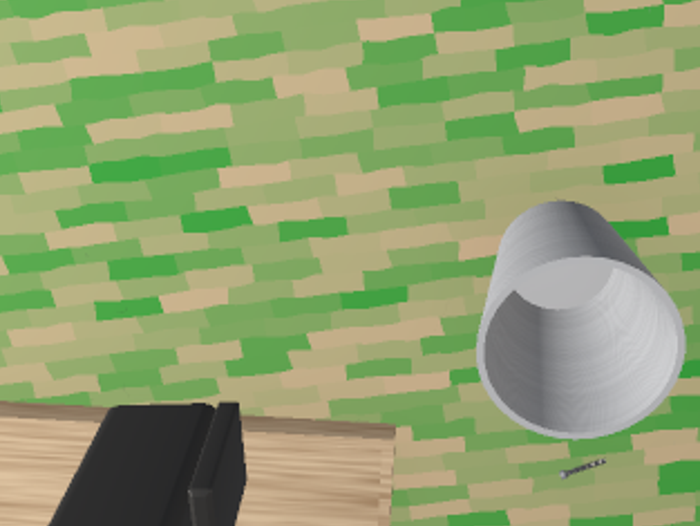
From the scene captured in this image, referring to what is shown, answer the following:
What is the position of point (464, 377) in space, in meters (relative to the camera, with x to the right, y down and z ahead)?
(0.056, 0.056, 0.500)

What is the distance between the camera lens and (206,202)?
1.553ft

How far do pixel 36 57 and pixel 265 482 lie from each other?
23.5 centimetres

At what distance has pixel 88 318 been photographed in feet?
1.656

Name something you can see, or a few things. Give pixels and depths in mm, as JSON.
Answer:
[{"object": "tray", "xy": [16, 468], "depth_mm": 542}, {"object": "cup", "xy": [575, 327], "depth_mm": 462}]

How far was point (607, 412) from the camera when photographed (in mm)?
411

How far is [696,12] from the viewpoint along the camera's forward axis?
0.415 m

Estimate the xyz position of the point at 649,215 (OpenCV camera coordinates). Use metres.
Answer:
(0.137, -0.021, 0.456)

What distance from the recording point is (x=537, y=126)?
0.443 m

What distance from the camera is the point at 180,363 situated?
51.1 centimetres

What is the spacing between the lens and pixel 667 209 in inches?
17.86

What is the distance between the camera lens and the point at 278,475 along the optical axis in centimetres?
53.1
